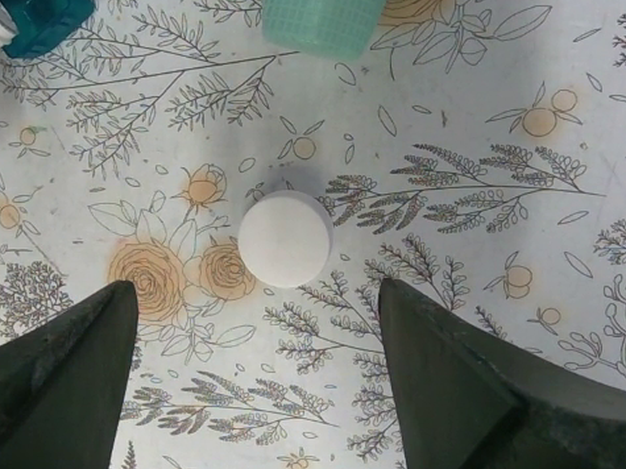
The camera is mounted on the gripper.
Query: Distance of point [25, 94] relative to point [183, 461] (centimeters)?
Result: 19.4 cm
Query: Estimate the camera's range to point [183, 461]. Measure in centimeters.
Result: 28.2 cm
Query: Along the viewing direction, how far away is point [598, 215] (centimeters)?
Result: 22.3 cm
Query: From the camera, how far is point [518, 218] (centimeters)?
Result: 22.8 cm
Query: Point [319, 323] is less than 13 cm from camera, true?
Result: no
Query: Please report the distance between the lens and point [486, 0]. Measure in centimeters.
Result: 21.3 cm
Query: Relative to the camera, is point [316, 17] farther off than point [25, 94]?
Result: no
